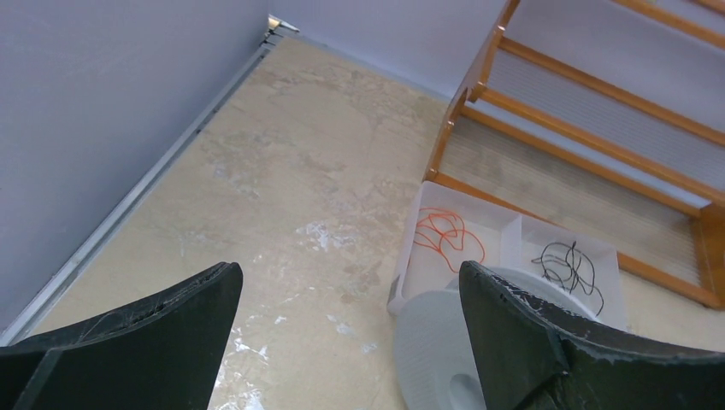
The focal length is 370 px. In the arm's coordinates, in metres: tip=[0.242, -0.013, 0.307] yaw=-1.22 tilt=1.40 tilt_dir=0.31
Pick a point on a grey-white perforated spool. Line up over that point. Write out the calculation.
Grey-white perforated spool: pixel (439, 380)
Spot straight below the gripper: (300, 376)
Error right in the picture ≈ 0.118 m
Error up in the picture ≈ -0.012 m
Picture right, in the arm's axes = (cos(yaw), sin(yaw)) = (cos(-1.22), sin(-1.22)) = (0.344, -0.939)
Picture up, in the arm's axes = (-sin(yaw), cos(yaw)) = (0.939, 0.344)
Move = error right × picture right + error up × picture up = 0.118 × (0.344, -0.939) + (-0.012) × (0.939, 0.344) = (0.029, -0.115) m
Target = tip + move = (0.242, -0.013) + (0.029, -0.115) = (0.271, -0.128) m
Length of the move = √(0.029² + (-0.115)²) = 0.119 m
Lined up to begin with (within 0.02 m)? 0.119 ≥ 0.02, so no
